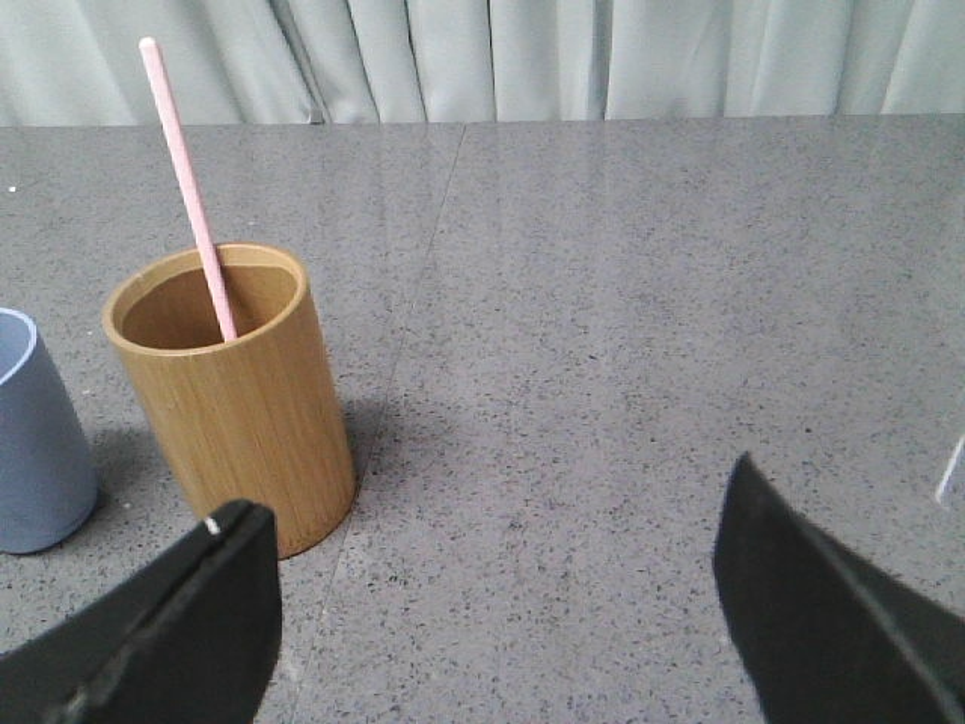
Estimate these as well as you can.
<question>I'm trying to aim at the pale pink chopstick — tell me the sideways and up/down shift.</question>
<answer>Left: 14.0 centimeters and up: 7.8 centimeters.</answer>
<question>Is the bamboo holder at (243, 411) left or right of the gripper, and by how much?</question>
<answer>Left: 9.9 centimeters.</answer>
<question>How far forward until the jaws are level with the pale pink chopstick?</question>
<answer>23.2 centimeters.</answer>
